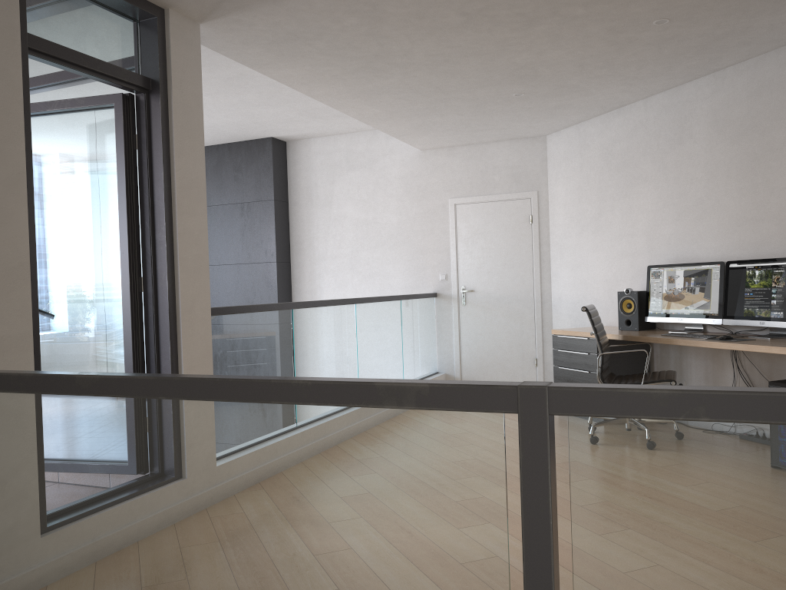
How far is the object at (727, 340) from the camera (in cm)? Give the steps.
Edges: (705, 340), (756, 340)
True span ≈ 34.6 cm
Apparent span = 756 - 705 = 51 px
Focal length ≈ 680 px
Distance = focal length * true span / apparent span = 680 * 34.6 / 51 = 461.3 cm
